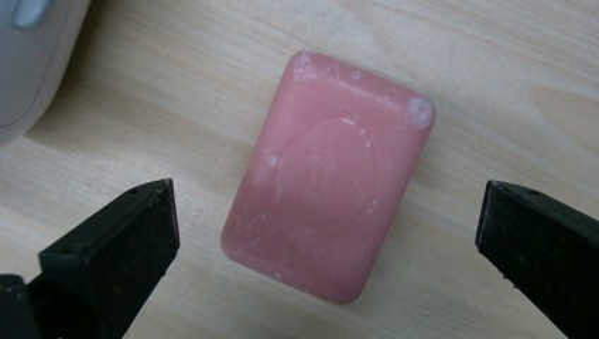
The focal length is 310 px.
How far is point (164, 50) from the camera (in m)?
0.129
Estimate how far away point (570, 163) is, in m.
0.123
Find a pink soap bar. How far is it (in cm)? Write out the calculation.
Pixel: (348, 125)
Edge pixels: (282, 280), (368, 73)
Span in the image = √((368 - 282)² + (280 - 73)²) = 224 px
Physical span ≈ 7.4 cm
Depth = focal length · physical span / span in the image = 310 · 7.4 / 224 = 10.2 cm
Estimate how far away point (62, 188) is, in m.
0.135
